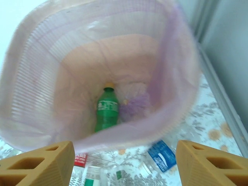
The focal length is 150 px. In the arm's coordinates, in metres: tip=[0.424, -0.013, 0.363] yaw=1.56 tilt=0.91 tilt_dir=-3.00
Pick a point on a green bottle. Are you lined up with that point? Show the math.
Green bottle: at (106, 111)
Going straight down, the gripper lands at: (149, 160)
Error right in the picture ≈ -0.101 m
Error up in the picture ≈ 0.120 m
Picture right, in the arm's axes = (cos(yaw), sin(yaw)) = (cos(1.56), sin(1.56)) = (0.011, 1.000)
Picture up, in the arm's axes = (-sin(yaw), cos(yaw)) = (-1.000, 0.011)
Move = error right · picture right + error up · picture up = -0.101 · (0.011, 1.000) + 0.120 · (-1.000, 0.011) = (-0.121, -0.100) m
Goal = tip + move = (0.424, -0.013) + (-0.121, -0.100) = (0.303, -0.113) m
Length of the move = √((-0.121)² + (-0.100)²) = 0.157 m
Lined up (within 0.02 m)? 0.157 ≥ 0.02, so no
